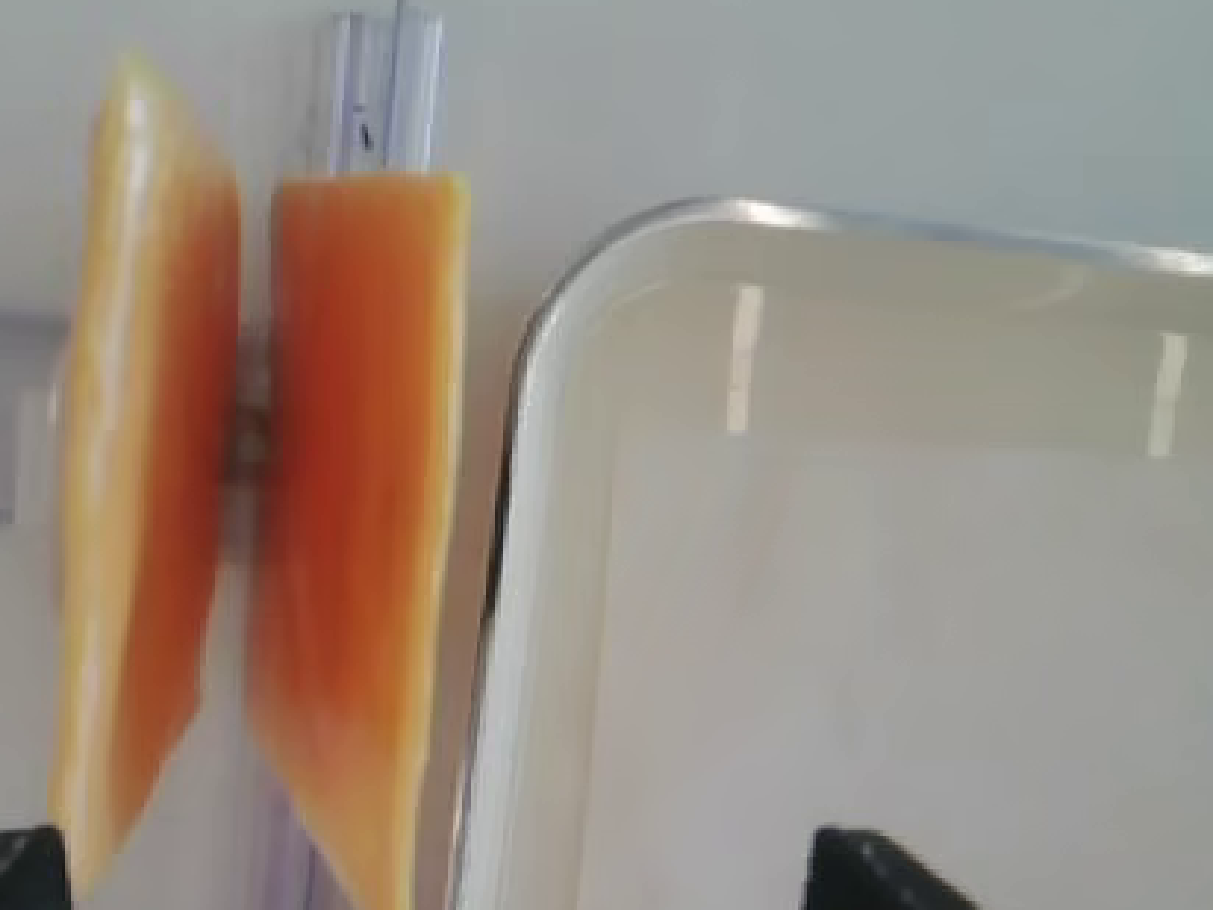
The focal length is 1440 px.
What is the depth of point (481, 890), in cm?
25.3
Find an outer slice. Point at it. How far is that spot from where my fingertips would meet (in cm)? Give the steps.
Where the fingertips would meet: at (439, 890), depth ≈ 12.1 cm
Outer slice: at (369, 248), depth ≈ 16.7 cm
Forward = object depth - fingertip depth = 16.7 - 12.1 = 4.6 cm
Right of the fingertips ≈ -0.8 cm
Down from the fingertips ≈ -6.4 cm
Straight-line distance = √(forward² + right² + down²) = √(4.6² + (-0.8)² + (-6.4)²) = 7.9 cm
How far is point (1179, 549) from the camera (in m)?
0.249
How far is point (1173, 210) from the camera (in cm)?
23.7
